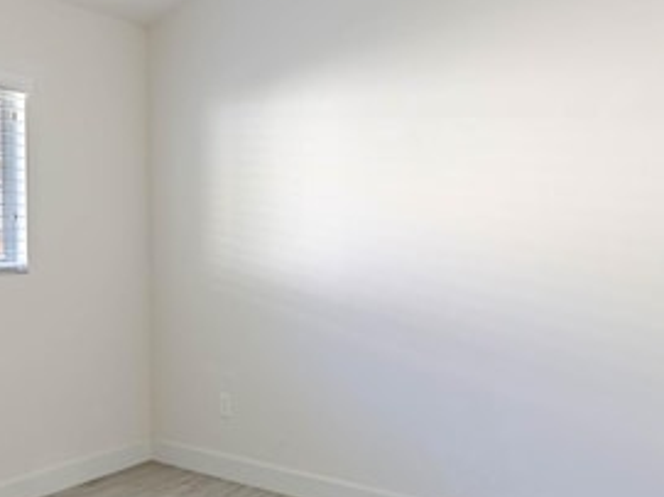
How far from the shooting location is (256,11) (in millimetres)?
3747

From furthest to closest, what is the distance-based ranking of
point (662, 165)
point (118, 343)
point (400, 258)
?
point (118, 343), point (400, 258), point (662, 165)

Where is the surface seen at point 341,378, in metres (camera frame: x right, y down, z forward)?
(0.03, 0.62, 3.53)

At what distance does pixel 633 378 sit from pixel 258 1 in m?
2.44

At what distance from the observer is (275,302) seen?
3.72m

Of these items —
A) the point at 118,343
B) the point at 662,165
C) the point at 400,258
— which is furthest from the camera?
the point at 118,343

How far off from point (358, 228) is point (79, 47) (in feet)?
5.66

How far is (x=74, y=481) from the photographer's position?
11.9 feet

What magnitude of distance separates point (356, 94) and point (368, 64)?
0.47 feet

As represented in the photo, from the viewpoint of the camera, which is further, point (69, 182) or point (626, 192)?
point (69, 182)

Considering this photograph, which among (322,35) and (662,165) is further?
(322,35)

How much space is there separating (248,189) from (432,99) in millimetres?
1047

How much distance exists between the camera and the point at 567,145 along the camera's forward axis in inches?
118

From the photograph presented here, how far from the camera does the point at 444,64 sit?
3257 millimetres

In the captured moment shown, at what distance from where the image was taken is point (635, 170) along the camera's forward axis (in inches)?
113

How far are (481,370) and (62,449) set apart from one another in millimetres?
2087

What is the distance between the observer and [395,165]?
3371mm

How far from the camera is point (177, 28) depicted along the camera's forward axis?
398cm

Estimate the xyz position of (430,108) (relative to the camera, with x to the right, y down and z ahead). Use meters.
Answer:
(0.40, -0.61, 3.29)

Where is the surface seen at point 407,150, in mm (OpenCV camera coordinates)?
(314, -437, 3341)

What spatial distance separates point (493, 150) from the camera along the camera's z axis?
315cm

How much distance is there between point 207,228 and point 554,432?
1.96m
